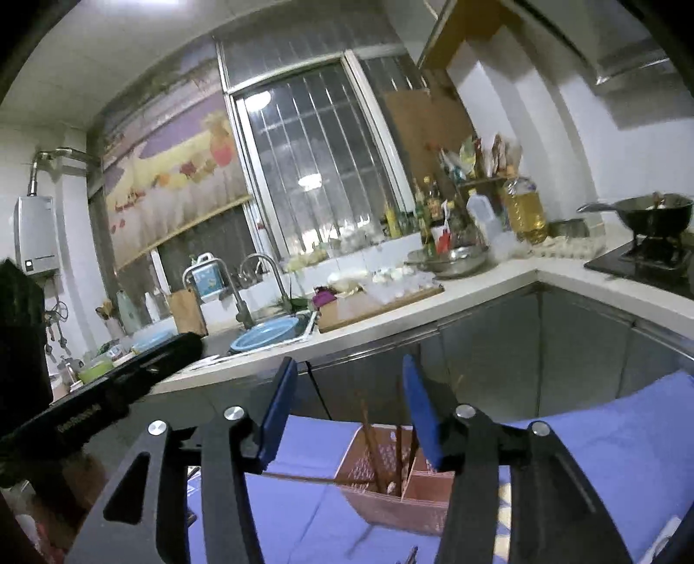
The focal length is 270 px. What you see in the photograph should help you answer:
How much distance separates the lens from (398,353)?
0.708 m

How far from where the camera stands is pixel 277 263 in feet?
4.054

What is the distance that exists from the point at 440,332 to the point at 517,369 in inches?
13.86

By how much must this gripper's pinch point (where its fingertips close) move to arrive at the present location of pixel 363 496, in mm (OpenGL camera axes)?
(15, -181, -103)

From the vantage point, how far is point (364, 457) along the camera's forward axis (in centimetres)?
29.9

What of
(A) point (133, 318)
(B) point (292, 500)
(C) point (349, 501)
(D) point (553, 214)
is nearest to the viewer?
(C) point (349, 501)

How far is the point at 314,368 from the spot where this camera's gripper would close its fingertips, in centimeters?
62.2

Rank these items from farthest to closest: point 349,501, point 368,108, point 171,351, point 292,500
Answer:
point 368,108 → point 292,500 → point 349,501 → point 171,351

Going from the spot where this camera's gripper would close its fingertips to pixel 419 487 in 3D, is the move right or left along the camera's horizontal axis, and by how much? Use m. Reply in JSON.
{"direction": "right", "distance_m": 0.082}

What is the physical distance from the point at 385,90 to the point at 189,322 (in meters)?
1.650

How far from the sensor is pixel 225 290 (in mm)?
1206

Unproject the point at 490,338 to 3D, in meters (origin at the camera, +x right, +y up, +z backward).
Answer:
(0.426, -0.123, -0.717)

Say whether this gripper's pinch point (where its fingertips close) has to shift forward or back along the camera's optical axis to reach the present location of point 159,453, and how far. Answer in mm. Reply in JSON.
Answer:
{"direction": "back", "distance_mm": 71}

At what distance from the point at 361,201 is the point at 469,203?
0.589 metres

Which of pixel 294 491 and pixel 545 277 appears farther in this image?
pixel 545 277

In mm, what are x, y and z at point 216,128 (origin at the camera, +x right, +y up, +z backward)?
(-705, 900, -1097)

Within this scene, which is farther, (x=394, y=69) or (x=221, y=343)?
(x=394, y=69)

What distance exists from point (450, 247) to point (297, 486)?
0.980 metres

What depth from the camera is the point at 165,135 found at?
107.5 centimetres

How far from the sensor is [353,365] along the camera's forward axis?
71.6 centimetres

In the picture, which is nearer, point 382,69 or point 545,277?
point 545,277

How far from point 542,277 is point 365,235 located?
0.779 m

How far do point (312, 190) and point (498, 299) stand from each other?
41.99 inches

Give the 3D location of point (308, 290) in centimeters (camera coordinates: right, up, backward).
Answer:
(-17.6, 2.7, -118.8)

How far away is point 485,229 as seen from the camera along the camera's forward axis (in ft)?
3.015

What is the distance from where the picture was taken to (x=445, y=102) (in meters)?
1.097

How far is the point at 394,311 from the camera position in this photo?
2.421ft
